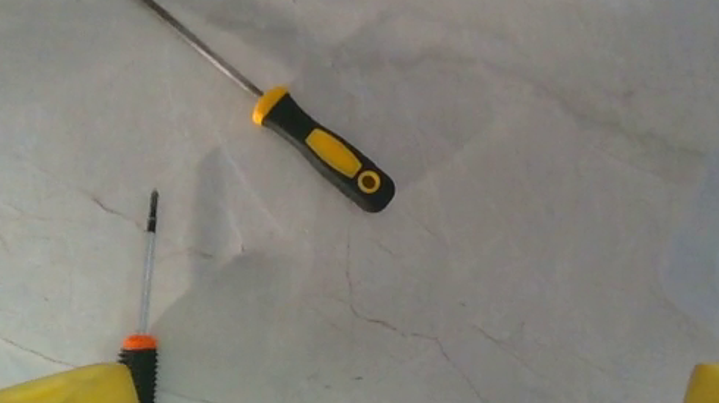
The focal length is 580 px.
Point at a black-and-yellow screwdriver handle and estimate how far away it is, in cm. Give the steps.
Location: (333, 156)
Opposite edges: (261, 97), (386, 203)
Span in pixels = √((386 - 261)² + (203 - 97)²) = 164 px
Physical span ≈ 6.1 cm
Depth = focal length × physical span / span in pixels = 580 × 6.1 / 164 = 21.6 cm
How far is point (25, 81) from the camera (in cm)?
20.2
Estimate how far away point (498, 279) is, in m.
0.24
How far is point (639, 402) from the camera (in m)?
0.24
